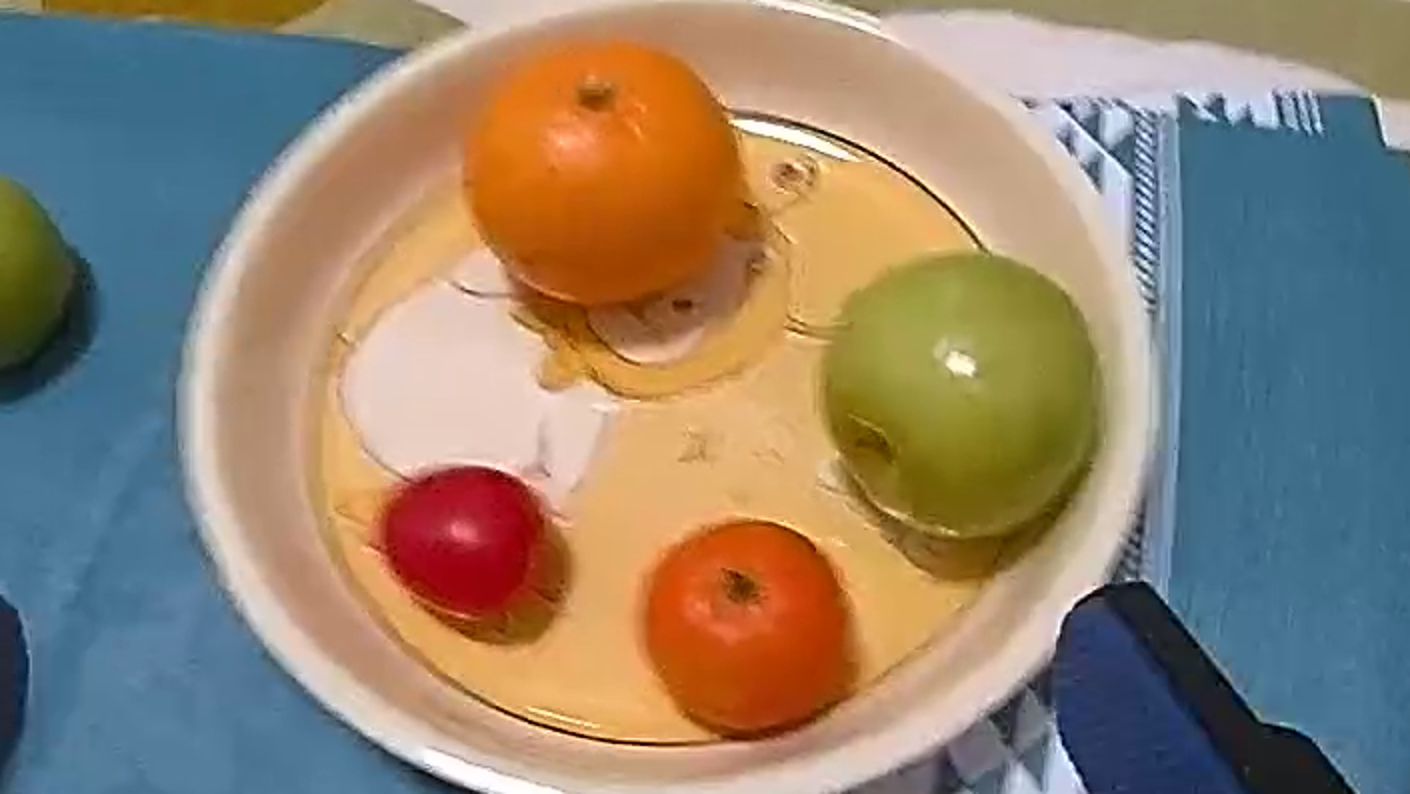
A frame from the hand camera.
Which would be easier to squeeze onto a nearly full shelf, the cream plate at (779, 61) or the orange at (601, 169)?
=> the orange
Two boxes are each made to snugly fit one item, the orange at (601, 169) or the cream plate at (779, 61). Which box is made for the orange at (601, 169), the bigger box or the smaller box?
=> the smaller box
